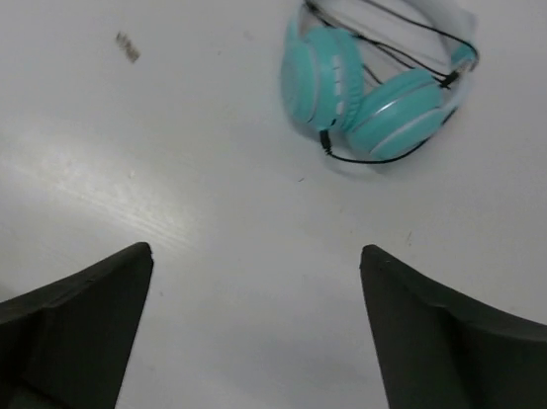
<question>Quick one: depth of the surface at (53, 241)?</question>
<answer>0.328 m.</answer>
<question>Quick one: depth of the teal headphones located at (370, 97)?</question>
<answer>0.311 m.</answer>
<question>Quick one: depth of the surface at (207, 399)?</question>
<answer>0.327 m.</answer>
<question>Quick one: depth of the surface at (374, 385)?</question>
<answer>0.346 m.</answer>
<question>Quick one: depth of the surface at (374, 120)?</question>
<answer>0.311 m.</answer>
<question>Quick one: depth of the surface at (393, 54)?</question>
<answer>0.387 m.</answer>
